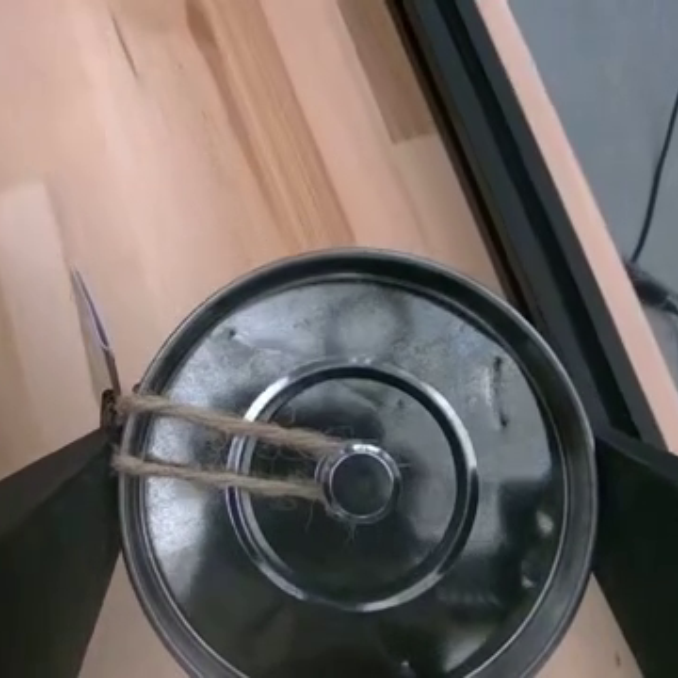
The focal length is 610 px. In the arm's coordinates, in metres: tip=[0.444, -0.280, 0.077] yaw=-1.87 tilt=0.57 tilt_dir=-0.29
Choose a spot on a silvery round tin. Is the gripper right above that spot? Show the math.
Silvery round tin: at (353, 464)
Going straight down, the gripper lands at: (347, 448)
Gap right in the picture ~ 0.001 m
Gap up in the picture ~ -0.003 m
Picture right, in the arm's axes = (cos(yaw), sin(yaw)) = (cos(-1.87), sin(-1.87)) = (-0.295, -0.956)
Picture up, in the arm's axes = (-sin(yaw), cos(yaw)) = (0.956, -0.295)
Move = gap right * picture right + gap up * picture up = 0.001 * (-0.295, -0.956) + (-0.003) * (0.956, -0.295) = (-0.003, 0.000) m
Target = tip + move = (0.444, -0.280) + (-0.003, 0.000) = (0.441, -0.280) m
Length of the move = sqrt((-0.003)**2 + 0.000**2) = 0.003 m
Lined up (within 0.02 m)? 0.003 < 0.02, so yes
